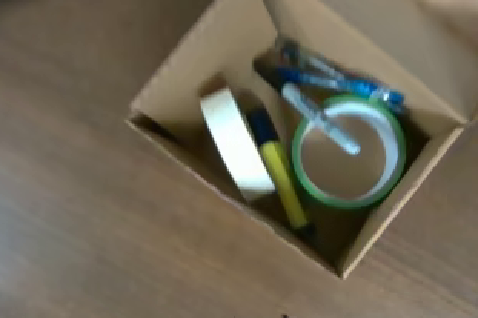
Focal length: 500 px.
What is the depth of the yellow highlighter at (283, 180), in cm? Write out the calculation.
Real span ≈ 11.8 cm
Opposite edges: (254, 110), (308, 237)
Span in the image = sqrt((308 - 254)^2 + (237 - 110)^2) = 138 px
Distance from the camera = focal length * real span / span in the image = 500 * 11.8 / 138 = 42.8 cm
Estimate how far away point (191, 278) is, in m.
0.444
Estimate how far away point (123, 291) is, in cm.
44.6
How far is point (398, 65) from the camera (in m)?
0.375
